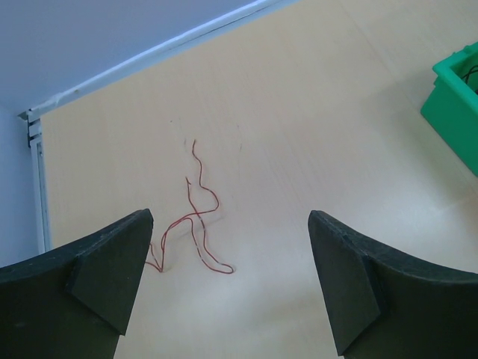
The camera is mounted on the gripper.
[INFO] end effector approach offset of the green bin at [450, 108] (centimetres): 16
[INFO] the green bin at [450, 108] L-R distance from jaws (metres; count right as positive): 0.22
